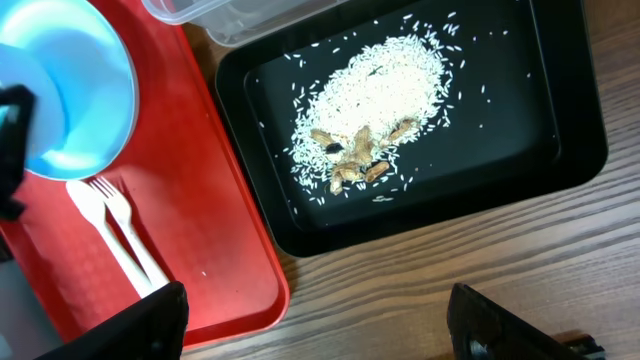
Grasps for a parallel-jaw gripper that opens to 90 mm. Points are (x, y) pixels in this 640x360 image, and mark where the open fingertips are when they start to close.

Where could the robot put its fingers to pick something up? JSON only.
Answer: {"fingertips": [[388, 118], [411, 143]]}

